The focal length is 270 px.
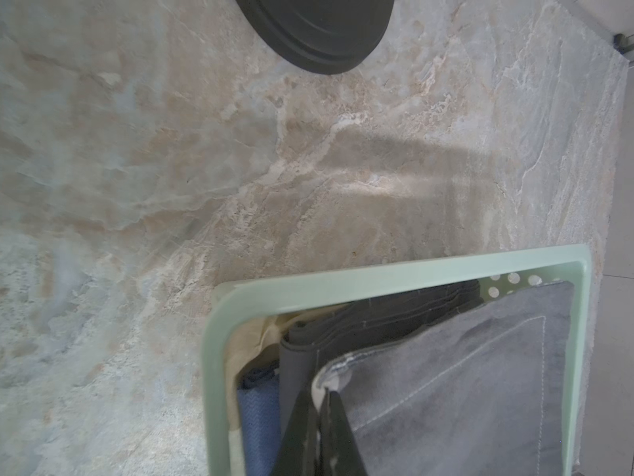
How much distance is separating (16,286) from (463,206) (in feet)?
0.970

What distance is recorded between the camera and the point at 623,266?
38.8 cm

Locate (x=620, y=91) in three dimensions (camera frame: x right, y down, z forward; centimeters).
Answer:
(42.0, -19.0, 35.7)

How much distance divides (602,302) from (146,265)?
60.2 cm

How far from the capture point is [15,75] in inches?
4.61

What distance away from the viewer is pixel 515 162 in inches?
10.53

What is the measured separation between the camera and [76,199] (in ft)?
0.419

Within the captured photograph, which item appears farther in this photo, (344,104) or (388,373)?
(344,104)

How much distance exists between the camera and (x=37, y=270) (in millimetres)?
124

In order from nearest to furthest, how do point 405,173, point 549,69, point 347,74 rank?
point 347,74 → point 405,173 → point 549,69

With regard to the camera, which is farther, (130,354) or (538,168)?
(538,168)

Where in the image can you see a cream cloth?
(248, 342)

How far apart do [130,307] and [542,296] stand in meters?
0.224

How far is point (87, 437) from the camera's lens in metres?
0.135

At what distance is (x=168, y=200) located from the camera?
0.470ft

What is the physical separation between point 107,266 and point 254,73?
124 millimetres

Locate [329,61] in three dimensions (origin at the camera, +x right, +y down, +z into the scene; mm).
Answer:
(8, -100, 164)

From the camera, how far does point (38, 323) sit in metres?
0.125

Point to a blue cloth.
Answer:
(259, 412)
